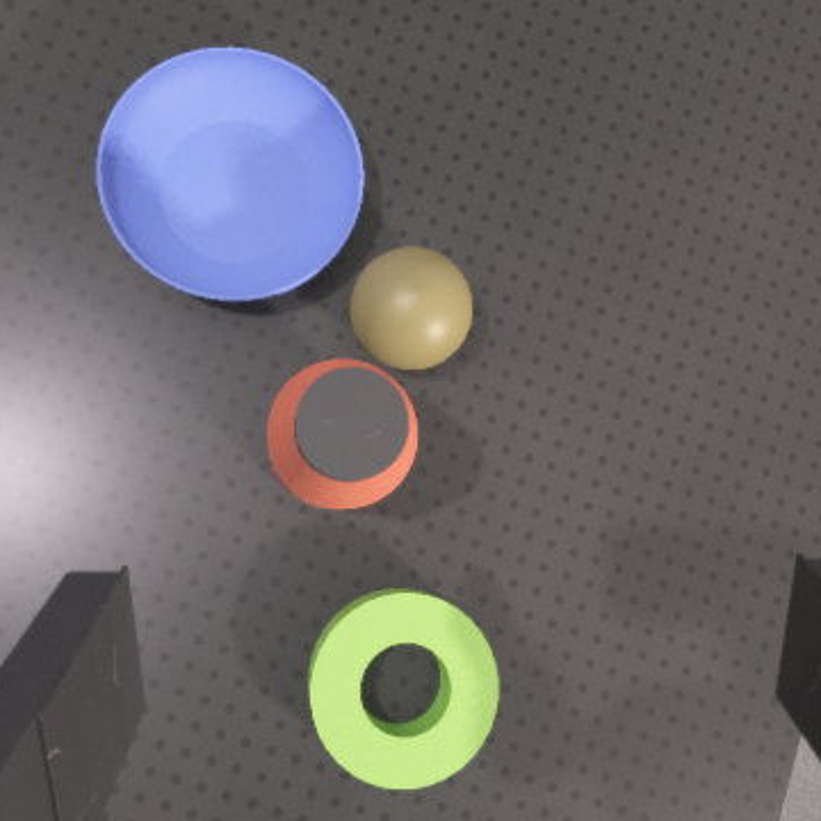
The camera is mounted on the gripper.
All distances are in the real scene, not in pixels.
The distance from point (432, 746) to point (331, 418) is 14 centimetres.
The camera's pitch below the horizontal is 79 deg.
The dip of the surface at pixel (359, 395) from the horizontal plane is 0 deg.
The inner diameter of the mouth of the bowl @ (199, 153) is 9 centimetres.
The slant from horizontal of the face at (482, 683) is 0 deg.
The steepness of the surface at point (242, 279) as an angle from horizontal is 35 deg.
